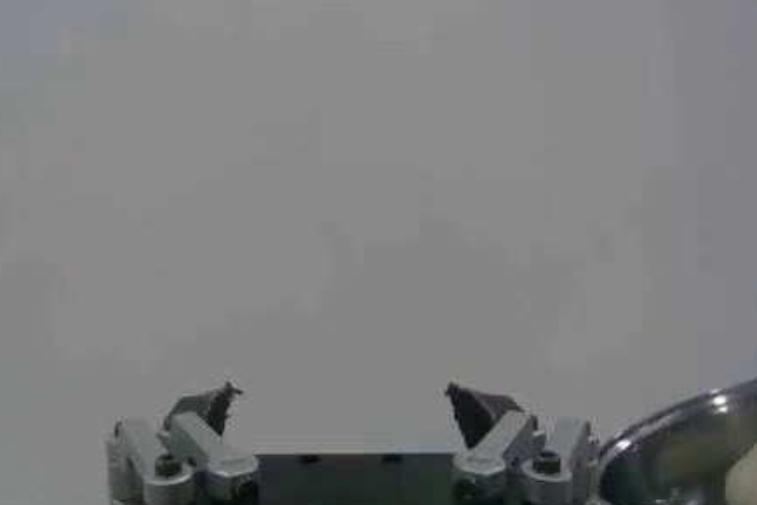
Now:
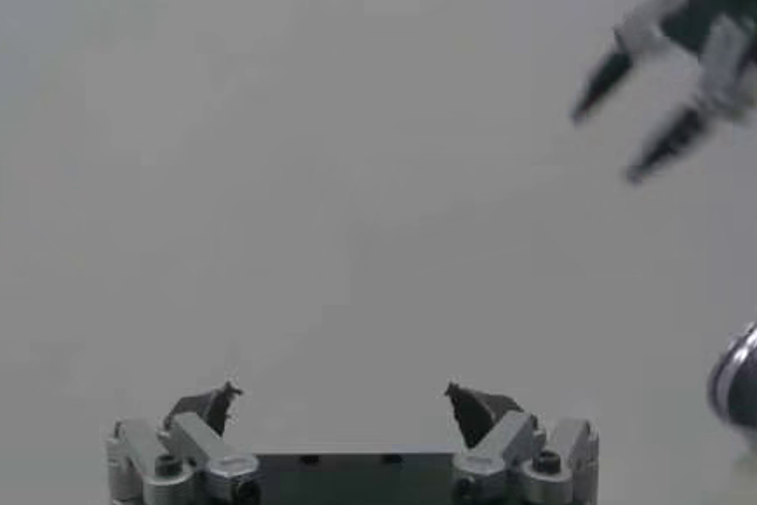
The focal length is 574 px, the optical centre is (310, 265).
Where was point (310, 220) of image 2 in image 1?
[292, 218]
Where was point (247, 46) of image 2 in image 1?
[281, 42]
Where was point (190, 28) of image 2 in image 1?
[233, 9]
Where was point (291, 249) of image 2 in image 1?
[267, 240]
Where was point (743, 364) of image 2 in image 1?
[622, 453]
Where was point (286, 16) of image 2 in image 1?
[324, 26]
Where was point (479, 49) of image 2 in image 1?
[487, 110]
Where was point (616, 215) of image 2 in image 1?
[563, 293]
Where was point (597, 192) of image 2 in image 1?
[552, 269]
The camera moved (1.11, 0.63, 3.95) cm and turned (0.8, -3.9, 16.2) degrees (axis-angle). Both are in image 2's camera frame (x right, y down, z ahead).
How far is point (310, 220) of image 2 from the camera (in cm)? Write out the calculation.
Same point in image 1: (292, 218)
Lens distortion: small
Corrected for the turn = (292, 218) rotated by (-0.8, 3.9, -16.2) degrees = (319, 227)
Disparity in x = 319 - 310 = 9 px, too small to triangulate
Depth ≈ 64.9 cm
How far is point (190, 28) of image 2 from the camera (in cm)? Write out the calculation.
Same point in image 1: (233, 9)
Lens distortion: small
Corrected for the turn = (233, 9) rotated by (-0.8, 3.9, -16.2) degrees = (206, 47)
Disparity in y = 47 - 28 = 19 px
Pixels from centre = 47 - 265 = -218 px
Depth = (focal length * move down - pixels from centre * move ahead) / disparity = (574 * 0.63 - (-218) * 3.95) / 19 = (361.62 - (-861.1)) / 19 = 1222.72 / 19 = 64.4 cm
